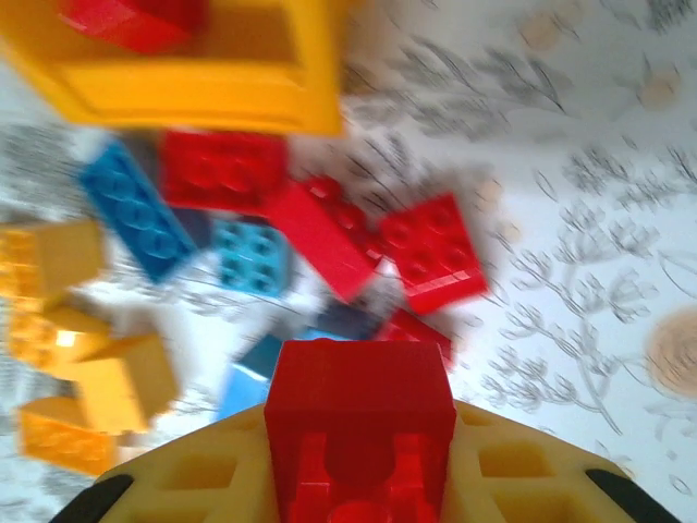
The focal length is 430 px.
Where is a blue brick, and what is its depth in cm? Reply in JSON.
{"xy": [126, 201], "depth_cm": 19.3}
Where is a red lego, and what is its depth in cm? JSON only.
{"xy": [429, 247], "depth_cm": 16.3}
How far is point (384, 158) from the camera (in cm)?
18.1
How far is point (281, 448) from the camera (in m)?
0.070
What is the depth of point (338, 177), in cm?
18.7
